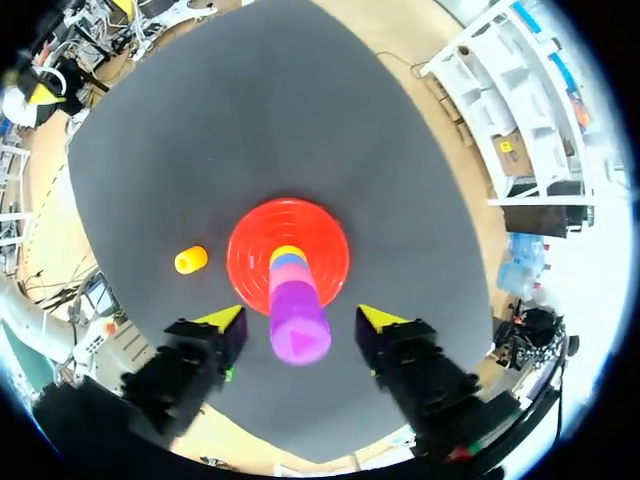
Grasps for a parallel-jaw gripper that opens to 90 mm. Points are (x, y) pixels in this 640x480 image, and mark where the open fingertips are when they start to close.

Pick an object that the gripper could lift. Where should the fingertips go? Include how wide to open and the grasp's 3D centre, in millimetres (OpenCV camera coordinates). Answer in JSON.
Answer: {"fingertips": [[186, 242], [201, 275]], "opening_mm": 50, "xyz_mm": [-157, 35, 260]}

